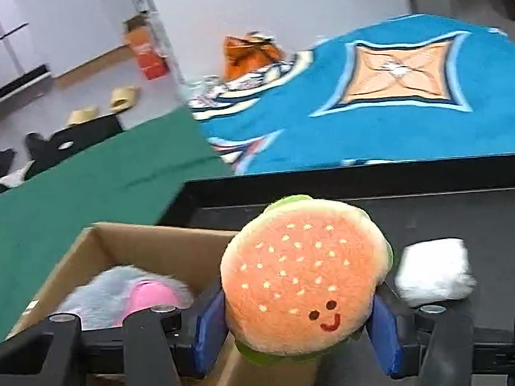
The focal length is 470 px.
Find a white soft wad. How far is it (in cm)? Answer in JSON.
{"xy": [433, 269], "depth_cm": 27.9}
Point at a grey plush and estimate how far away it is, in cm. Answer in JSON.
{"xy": [124, 296], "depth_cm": 24.6}
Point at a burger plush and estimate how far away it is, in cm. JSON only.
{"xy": [304, 283], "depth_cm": 11.9}
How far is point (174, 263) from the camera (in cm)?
28.2
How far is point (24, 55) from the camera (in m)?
2.789
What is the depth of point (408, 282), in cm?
28.2
